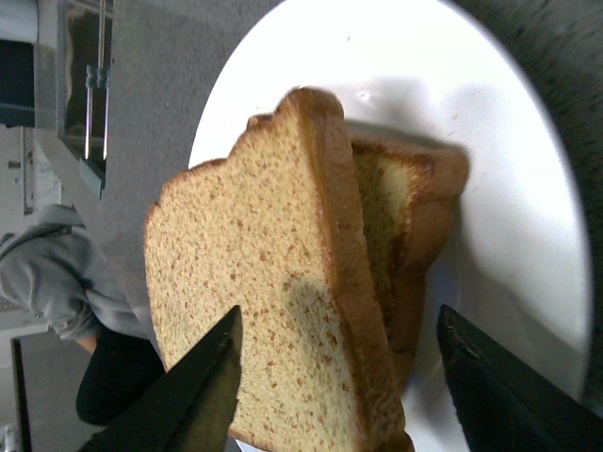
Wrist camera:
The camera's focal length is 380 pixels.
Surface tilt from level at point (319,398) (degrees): 7
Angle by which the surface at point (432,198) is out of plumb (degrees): 4
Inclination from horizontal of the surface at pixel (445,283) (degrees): 7
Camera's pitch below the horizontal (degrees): 39
